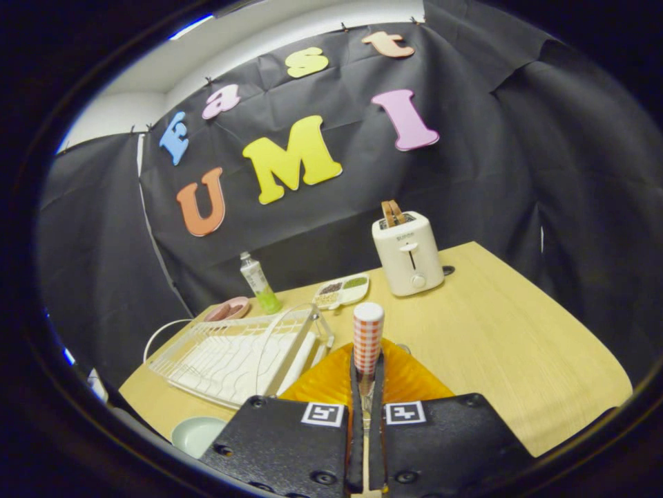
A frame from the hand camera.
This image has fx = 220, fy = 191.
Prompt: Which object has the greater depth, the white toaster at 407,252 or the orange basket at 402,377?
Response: white toaster

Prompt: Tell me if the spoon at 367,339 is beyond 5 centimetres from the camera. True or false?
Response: True

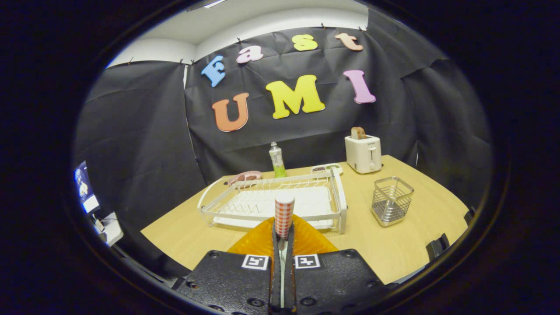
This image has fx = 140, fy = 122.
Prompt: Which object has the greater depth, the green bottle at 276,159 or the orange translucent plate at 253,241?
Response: green bottle

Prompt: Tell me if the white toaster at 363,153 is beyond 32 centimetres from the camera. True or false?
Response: True

